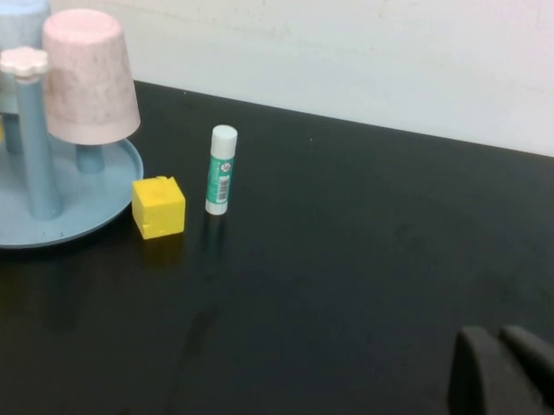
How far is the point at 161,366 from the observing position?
32.7 cm

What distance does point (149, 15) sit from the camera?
543 mm

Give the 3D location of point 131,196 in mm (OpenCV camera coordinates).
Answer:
(-114, -9, 426)

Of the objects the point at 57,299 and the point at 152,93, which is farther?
the point at 152,93

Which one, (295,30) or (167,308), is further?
(295,30)

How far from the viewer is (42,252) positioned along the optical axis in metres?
0.379

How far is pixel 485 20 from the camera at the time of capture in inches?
20.55

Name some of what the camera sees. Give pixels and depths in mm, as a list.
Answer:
- stand [80,209]: 409 mm

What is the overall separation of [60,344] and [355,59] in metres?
0.387

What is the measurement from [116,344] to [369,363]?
0.526 ft

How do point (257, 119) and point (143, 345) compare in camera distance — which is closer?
point (143, 345)

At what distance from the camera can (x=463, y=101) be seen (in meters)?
0.573

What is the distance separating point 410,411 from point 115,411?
0.569ft

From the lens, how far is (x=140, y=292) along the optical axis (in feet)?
1.198

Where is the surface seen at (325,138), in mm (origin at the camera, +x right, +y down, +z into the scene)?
(49, -70, 549)

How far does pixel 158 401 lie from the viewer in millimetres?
310

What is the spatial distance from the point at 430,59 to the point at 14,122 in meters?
0.384

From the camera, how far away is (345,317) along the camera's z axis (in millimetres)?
379
